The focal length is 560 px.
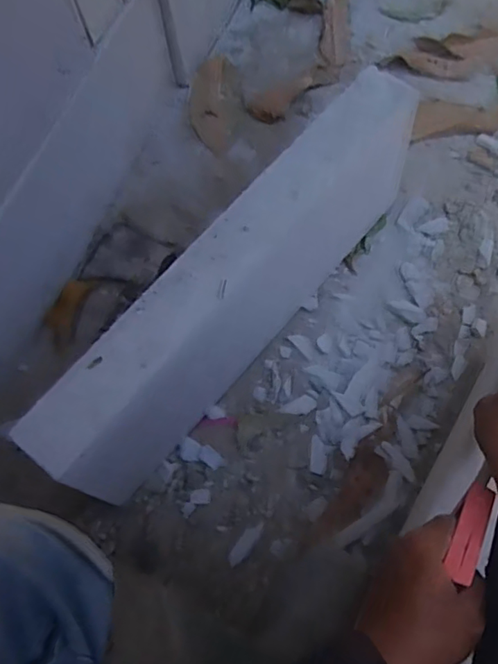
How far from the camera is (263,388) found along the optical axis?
74.7cm

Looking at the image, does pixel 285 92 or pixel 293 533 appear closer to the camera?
pixel 293 533

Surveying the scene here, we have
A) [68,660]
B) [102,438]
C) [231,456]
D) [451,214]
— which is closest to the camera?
[68,660]

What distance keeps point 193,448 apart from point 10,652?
1.352 feet

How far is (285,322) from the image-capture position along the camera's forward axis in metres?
0.774

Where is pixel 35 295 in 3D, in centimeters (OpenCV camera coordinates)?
(-28.4, -4.6, 76.9)

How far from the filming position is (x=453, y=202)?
2.817 feet

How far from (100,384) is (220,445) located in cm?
23.1

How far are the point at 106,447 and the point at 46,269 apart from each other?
0.313 m

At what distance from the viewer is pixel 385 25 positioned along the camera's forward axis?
3.234ft

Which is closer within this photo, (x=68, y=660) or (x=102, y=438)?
(x=68, y=660)

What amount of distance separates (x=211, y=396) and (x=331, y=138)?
0.345m

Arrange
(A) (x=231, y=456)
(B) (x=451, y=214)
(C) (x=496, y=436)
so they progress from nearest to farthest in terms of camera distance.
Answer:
(C) (x=496, y=436)
(A) (x=231, y=456)
(B) (x=451, y=214)

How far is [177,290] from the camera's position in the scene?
0.585 metres

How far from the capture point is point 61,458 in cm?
52.2

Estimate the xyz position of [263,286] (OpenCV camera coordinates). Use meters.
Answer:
(0.018, -0.051, 0.665)

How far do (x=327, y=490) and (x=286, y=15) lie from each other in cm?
79.1

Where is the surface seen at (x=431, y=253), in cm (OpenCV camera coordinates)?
(27.4, -11.6, 83.6)

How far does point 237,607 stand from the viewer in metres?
0.679

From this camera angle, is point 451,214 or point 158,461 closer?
point 158,461

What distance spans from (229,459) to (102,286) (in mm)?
309

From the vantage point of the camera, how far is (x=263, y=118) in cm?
92.6

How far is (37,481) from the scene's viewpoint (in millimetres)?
714
